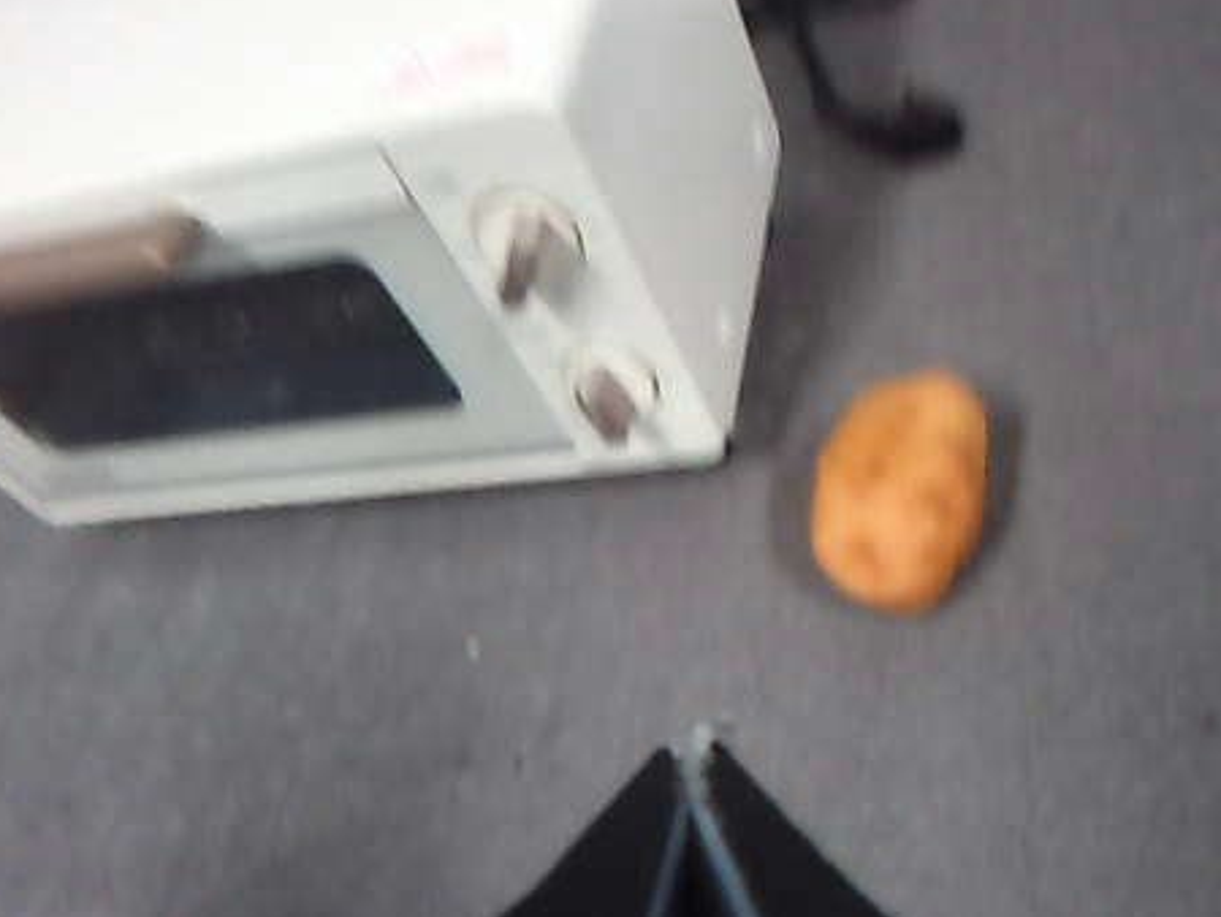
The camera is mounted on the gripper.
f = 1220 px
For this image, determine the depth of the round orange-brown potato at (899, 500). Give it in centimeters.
43.2

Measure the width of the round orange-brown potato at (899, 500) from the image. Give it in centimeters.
6.1

